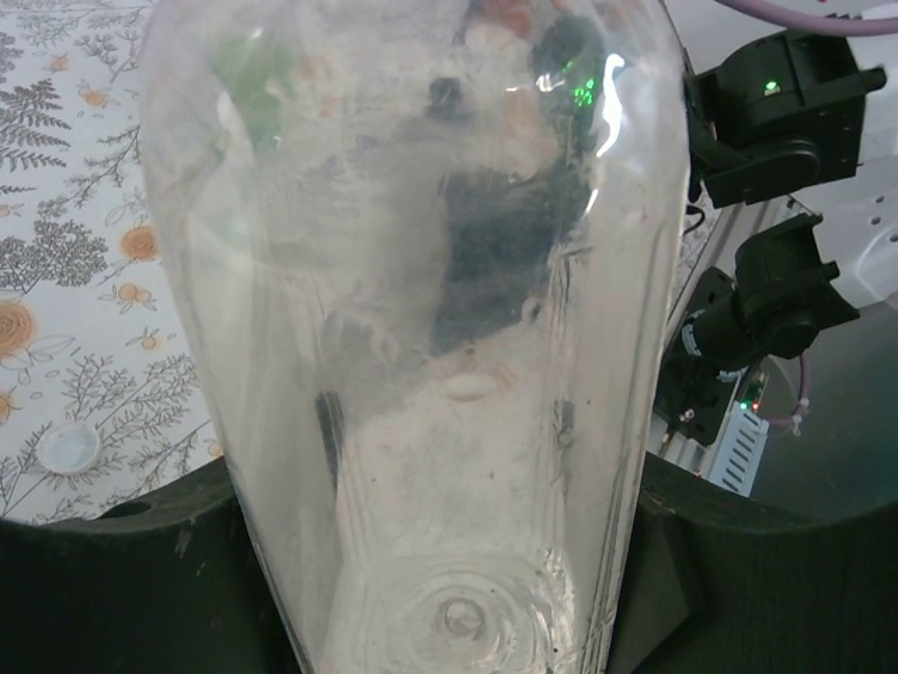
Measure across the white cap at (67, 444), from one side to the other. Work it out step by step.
True size ≈ 3.1 cm
Opposite edges: (63, 425), (75, 474)
Apparent size = √((75 - 63)² + (474 - 425)²) = 50 px
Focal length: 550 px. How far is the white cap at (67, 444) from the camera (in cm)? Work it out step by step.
Distance from the camera = focal length · true size / apparent size = 550 · 3.1 / 50 = 34.1 cm
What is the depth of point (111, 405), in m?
0.34
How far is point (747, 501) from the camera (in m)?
0.08
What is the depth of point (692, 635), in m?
0.06
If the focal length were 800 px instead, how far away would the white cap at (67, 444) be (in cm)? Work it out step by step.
Distance from the camera = focal length · true size / apparent size = 800 · 3.1 / 50 = 49.6 cm
